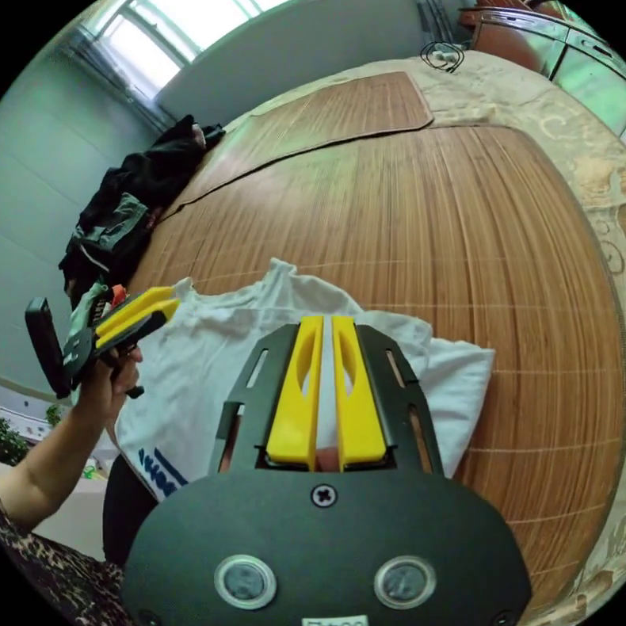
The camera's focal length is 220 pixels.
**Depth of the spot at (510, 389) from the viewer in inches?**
5.3 inches

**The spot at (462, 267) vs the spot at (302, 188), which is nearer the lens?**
the spot at (462, 267)

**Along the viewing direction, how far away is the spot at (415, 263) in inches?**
8.8 inches

